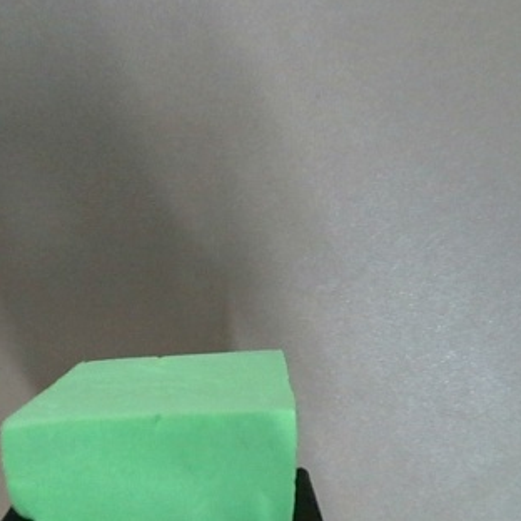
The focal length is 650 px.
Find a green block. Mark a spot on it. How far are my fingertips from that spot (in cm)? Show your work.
Where the fingertips would meet: pixel (170, 498), depth ≈ 16.4 cm
Green block: pixel (151, 465), depth ≈ 12.2 cm
Ahead = object depth - fingertip depth = 12.2 - 16.4 = -4.2 cm
Right of the fingertips ≈ -0.1 cm
Down from the fingertips ≈ -2.2 cm
Distance = √(ahead² + right² + down²) = √((-4.2)² + (-0.1)² + (-2.2)²) = 4.7 cm
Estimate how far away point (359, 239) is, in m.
0.223
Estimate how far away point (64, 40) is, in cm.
22.4
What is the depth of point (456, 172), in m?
0.218
